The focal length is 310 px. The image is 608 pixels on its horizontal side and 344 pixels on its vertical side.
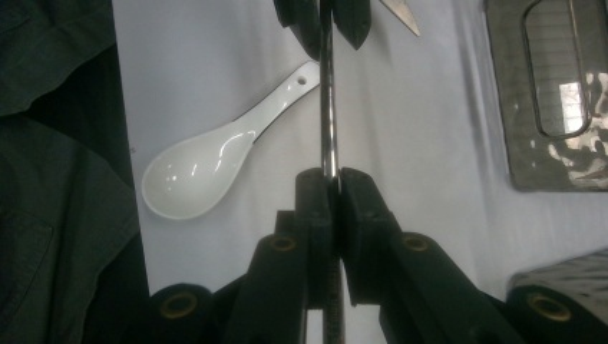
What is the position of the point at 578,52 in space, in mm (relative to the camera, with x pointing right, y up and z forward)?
(148, 65, 167)

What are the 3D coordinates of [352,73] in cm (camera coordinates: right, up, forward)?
(3.3, 6.7, 21.3)

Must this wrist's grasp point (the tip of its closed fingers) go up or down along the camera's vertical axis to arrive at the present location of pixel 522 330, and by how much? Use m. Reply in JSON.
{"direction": "down", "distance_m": 0.019}

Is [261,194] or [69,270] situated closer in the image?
[261,194]

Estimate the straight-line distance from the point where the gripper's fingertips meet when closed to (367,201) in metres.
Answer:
0.035

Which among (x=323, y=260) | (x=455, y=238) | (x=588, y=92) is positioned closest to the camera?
(x=323, y=260)

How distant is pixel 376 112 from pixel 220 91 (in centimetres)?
10.5

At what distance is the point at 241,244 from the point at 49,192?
0.533 feet

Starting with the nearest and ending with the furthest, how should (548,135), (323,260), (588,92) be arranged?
(323,260), (588,92), (548,135)

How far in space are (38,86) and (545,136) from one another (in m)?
0.350

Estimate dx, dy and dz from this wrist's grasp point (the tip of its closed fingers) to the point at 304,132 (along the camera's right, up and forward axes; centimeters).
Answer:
(-0.8, 3.3, 9.3)

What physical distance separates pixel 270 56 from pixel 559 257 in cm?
25.4

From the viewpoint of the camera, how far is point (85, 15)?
0.253 meters

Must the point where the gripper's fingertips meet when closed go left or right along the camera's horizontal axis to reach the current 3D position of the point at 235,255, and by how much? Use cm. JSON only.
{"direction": "left", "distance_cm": 5.1}

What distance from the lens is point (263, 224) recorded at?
19.9 centimetres

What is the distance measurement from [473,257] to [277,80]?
0.183 m

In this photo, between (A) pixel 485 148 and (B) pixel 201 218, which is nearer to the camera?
(B) pixel 201 218

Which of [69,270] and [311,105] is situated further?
[69,270]

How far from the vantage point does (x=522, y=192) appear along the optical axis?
0.743ft

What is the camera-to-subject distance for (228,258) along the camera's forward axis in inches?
7.66

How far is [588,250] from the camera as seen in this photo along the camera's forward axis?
232 millimetres

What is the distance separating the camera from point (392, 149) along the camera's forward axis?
0.214 metres

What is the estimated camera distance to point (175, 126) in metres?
0.194

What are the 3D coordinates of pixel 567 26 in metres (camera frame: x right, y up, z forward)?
(0.146, 0.081, 0.172)

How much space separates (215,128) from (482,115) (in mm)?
188

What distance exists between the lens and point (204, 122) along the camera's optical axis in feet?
0.646

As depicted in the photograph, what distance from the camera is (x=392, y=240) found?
0.069 meters
